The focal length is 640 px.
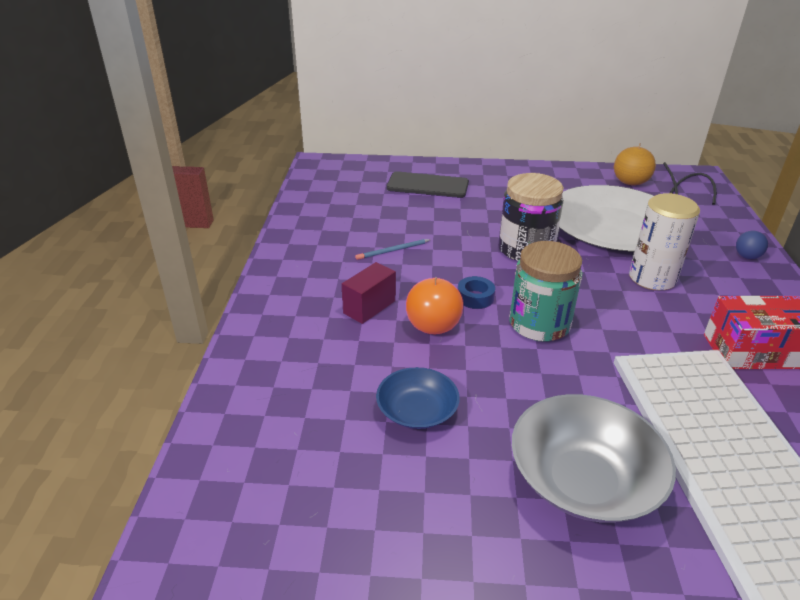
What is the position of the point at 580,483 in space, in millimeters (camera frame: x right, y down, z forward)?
(178, 181, 632)

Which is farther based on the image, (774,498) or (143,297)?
(143,297)

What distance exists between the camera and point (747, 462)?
63.8 centimetres

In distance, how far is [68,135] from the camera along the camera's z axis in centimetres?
287.2

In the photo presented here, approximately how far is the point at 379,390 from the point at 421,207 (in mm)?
466

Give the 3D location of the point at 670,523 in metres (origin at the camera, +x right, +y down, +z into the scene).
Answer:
(0.254, 0.210, 0.601)

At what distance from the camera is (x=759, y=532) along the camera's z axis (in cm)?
57.5

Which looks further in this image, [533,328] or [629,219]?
[629,219]

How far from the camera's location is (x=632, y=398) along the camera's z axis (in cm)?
73.2

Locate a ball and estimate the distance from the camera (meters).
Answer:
(752, 244), 0.943 meters

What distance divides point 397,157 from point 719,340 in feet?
2.287

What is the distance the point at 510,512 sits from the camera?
60.9cm

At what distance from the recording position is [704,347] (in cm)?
80.5

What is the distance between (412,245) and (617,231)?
33.2cm

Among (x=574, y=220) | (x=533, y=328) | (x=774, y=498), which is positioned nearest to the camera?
(x=774, y=498)

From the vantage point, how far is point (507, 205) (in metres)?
0.921

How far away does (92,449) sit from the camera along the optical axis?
1864 mm

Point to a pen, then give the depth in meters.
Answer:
[391, 249], 0.973 meters

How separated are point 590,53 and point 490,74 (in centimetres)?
19.4
